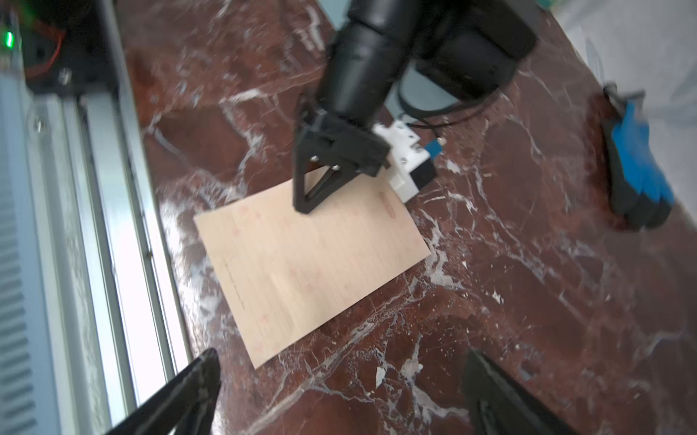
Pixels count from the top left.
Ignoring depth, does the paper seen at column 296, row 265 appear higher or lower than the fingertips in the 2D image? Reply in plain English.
In the 2D image, the paper seen at column 296, row 265 appears higher than the fingertips.
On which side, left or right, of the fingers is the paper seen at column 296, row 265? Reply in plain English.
Pretty sure it's left.
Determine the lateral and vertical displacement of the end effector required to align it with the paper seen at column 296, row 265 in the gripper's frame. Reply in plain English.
You'd move 1.8 in to the left and 2.4 in down.
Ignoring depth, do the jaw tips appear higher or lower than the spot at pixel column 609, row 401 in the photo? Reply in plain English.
The jaw tips are higher in the photo.
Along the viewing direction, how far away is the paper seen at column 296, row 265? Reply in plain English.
Somewhere near 9.7 in.
